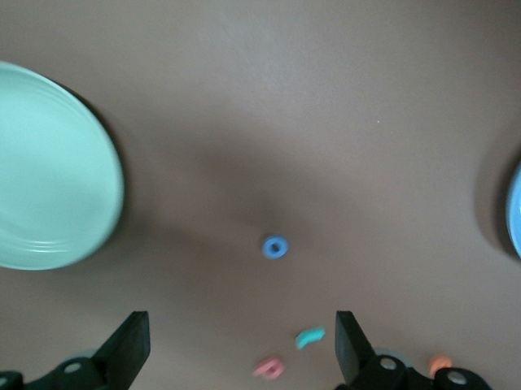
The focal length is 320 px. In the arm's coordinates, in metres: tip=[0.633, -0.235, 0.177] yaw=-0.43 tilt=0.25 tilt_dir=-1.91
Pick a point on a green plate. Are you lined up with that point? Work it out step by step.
Green plate: pixel (60, 166)
Where the gripper would land: (248, 198)
Gap right in the picture: about -0.191 m
Gap up in the picture: about 0.041 m
Picture right, in the arm's axes = (cos(yaw), sin(yaw)) = (cos(-0.43), sin(-0.43)) = (0.909, -0.417)
Picture up, in the arm's axes = (-sin(yaw), cos(yaw)) = (0.417, 0.909)
Move = gap right * picture right + gap up * picture up = -0.191 * (0.909, -0.417) + 0.041 * (0.417, 0.909) = (-0.157, 0.117) m
Target = tip + move = (0.633, -0.235) + (-0.157, 0.117) = (0.476, -0.118) m
Distance to move = sqrt((-0.157)^2 + 0.117^2) = 0.196 m
Lined up (within 0.02 m)? 0.196 >= 0.02, so no
